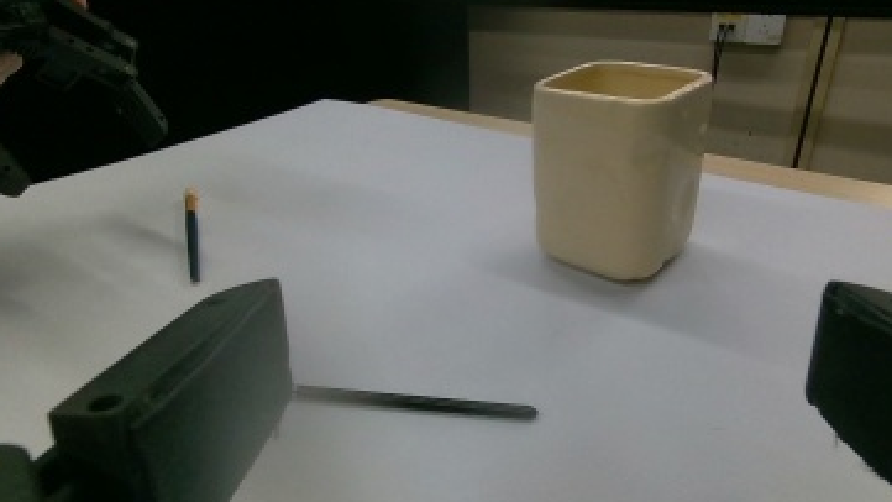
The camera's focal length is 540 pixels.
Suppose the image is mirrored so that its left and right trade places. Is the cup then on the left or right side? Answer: left
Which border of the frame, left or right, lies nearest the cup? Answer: right
